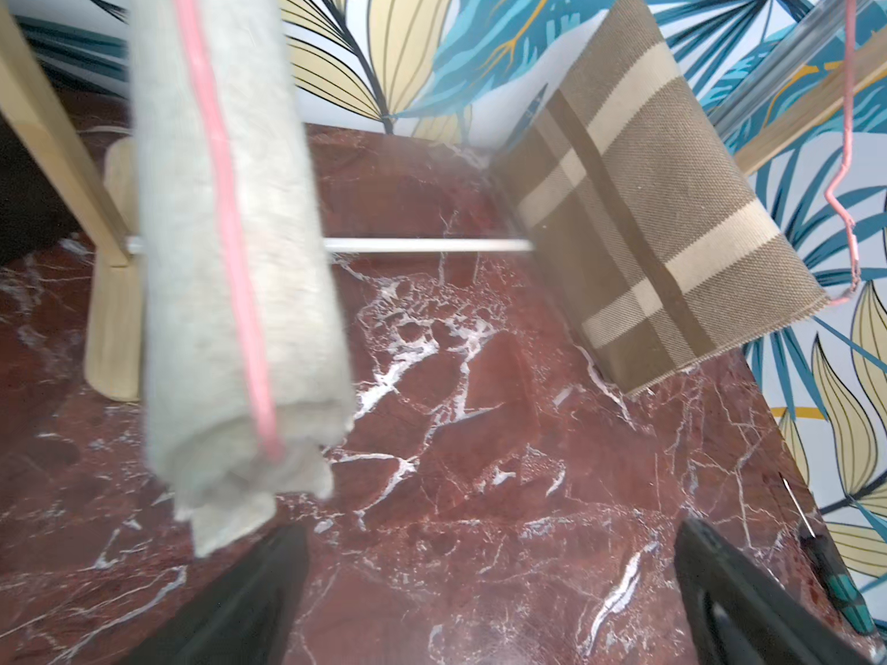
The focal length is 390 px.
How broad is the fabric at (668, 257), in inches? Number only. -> 8.8
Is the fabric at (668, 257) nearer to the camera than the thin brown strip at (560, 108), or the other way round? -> fabric
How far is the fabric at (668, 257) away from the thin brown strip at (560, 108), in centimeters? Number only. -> 19.1
